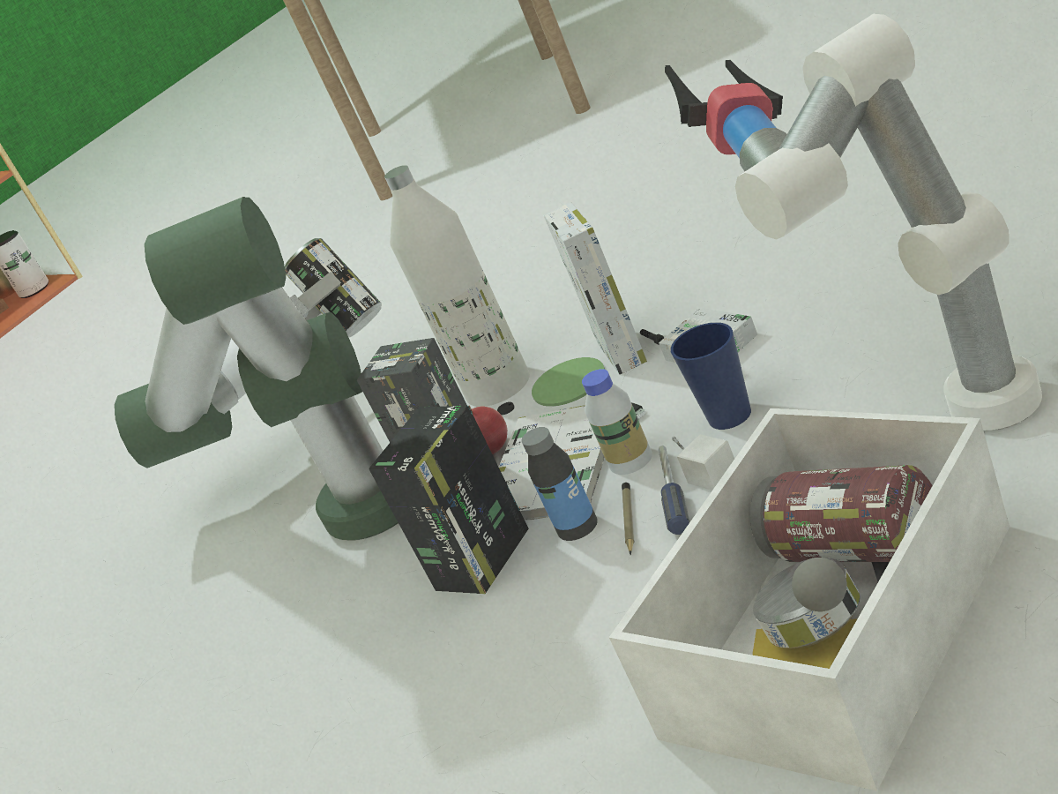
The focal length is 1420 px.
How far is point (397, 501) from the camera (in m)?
1.421
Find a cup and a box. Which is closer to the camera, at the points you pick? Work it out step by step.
Cup: pixel (713, 373), depth ~ 148.4 cm
Box: pixel (595, 287), depth ~ 165.3 cm
Depths: 148.4 < 165.3
Answer: cup
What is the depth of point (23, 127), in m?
3.595
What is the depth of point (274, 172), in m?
2.907
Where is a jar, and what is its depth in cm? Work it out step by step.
Location: (837, 513)
Edge pixels: (750, 521), (917, 512)
Size in pixels = sqrt((917 - 750)**2 + (521 - 512)**2) = 167 px
Physical size ~ 14.9 cm
Depth = focal length * physical size / size in pixels = 1420 * 14.9 / 167 = 126.7 cm
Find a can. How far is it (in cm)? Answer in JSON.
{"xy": [796, 618], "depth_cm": 114.8}
